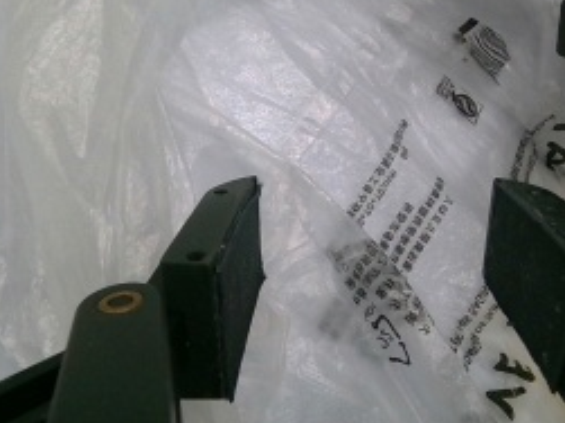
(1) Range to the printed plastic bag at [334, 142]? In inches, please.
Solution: 6.5 in.
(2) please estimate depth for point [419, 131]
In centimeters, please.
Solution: 18.0 cm.
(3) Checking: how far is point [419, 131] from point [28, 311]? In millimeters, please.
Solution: 137 mm.
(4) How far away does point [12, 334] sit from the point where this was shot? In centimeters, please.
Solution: 11.7 cm.
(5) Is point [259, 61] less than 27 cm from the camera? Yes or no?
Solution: Yes.
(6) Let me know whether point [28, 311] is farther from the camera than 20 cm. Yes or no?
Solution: No.
